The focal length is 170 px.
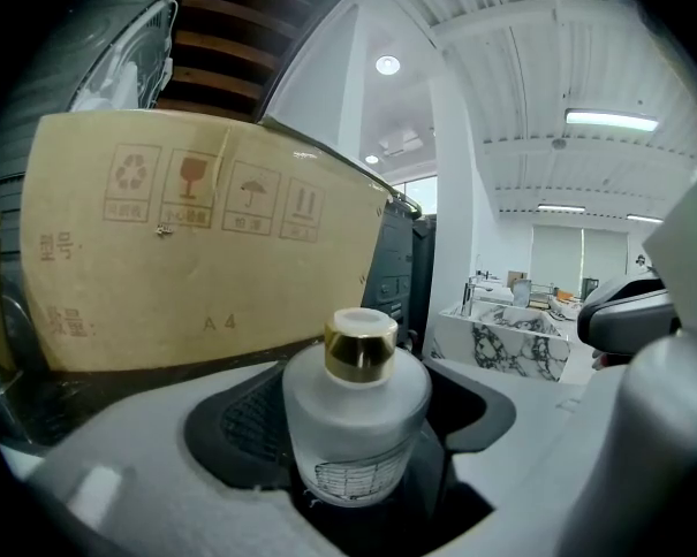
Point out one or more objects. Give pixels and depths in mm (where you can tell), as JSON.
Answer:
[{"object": "cardboard box", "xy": [203, 264], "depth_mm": 142}, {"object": "marble-patterned stand", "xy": [519, 338]}, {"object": "dark counter", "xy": [131, 386]}, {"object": "frosted white bottle", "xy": [358, 432], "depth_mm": 64}]

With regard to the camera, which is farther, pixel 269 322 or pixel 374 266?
pixel 374 266

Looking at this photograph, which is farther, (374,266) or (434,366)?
(374,266)

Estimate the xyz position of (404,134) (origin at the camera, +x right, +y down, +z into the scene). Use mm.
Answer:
(1650, -4333, 4167)

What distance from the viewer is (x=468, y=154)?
84.6 cm

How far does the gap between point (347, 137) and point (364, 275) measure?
50.0 cm

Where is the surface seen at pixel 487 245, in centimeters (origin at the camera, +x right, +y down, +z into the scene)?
(449.1, -107.2, 465.3)

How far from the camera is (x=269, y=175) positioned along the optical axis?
15.8 centimetres

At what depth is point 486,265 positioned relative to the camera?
4.733 m

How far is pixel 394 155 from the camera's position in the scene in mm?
5296

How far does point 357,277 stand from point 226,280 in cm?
20.3

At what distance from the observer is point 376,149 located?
5.064 meters

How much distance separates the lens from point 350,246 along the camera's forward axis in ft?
0.884

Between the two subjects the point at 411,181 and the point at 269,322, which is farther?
the point at 411,181

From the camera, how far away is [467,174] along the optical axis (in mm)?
875

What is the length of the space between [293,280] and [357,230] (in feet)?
0.415

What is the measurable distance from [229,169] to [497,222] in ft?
21.944

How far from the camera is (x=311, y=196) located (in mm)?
197
